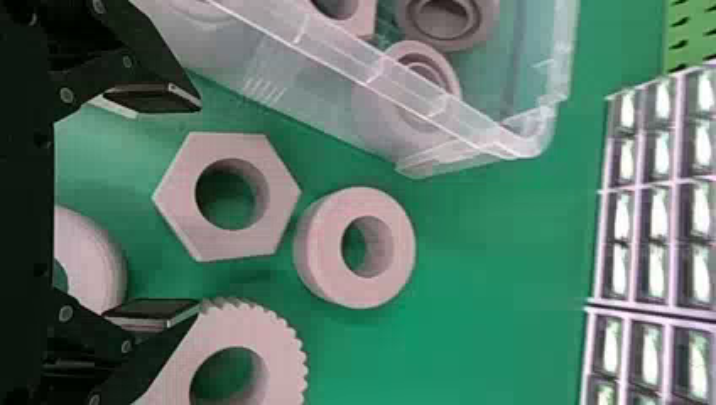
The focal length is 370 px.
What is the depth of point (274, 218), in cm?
26.2
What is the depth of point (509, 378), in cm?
41.9
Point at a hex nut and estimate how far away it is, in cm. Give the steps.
Pixel: (240, 154)
Edges: (154, 197), (298, 197)
Size in pixels = 298 - 154 = 144 px
Real size ≈ 9.4 cm
Depth = focal length · real size / size in pixels = 370 · 9.4 / 144 = 24.2 cm
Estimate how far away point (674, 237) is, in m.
0.436
